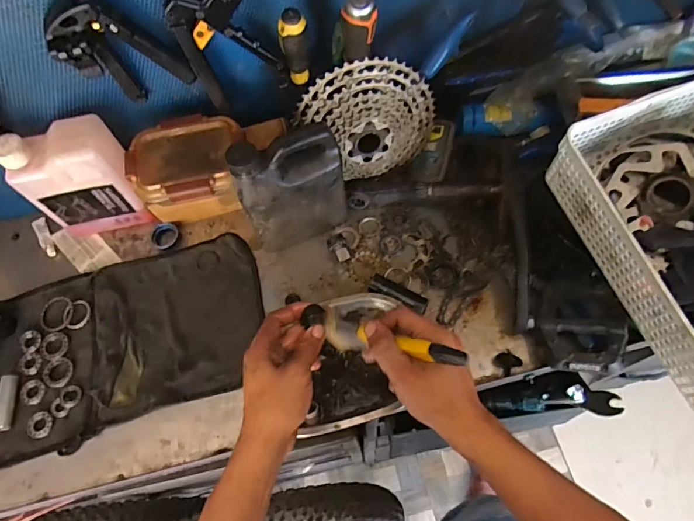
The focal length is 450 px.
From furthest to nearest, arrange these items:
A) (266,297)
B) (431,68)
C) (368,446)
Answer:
(368,446), (266,297), (431,68)

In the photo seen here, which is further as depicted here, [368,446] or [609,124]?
[368,446]

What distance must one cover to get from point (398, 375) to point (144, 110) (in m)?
0.459

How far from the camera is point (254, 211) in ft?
1.774

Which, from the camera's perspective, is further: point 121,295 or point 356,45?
point 121,295

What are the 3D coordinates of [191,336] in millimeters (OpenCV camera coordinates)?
(-204, 99, 593)

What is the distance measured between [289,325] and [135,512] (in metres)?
0.476

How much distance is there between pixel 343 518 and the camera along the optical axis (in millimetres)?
743

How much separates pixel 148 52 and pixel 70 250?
334 millimetres

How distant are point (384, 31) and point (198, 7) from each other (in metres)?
0.222

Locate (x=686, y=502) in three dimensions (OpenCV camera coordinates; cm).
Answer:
(90.1, 64.1, 120.0)

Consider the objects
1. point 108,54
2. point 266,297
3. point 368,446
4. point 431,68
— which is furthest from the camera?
point 368,446

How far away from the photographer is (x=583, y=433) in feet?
4.050

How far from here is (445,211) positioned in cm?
66.8

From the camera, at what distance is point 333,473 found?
1.286 m

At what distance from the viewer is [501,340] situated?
0.583m

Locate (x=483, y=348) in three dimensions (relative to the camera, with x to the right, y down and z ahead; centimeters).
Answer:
(17.5, 11.3, 57.9)

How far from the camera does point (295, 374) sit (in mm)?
417

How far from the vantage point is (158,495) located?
74.2cm

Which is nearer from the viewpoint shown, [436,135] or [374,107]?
[374,107]

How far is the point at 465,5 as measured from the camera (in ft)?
1.870

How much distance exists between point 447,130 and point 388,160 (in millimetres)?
100

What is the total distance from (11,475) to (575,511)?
60.7 centimetres
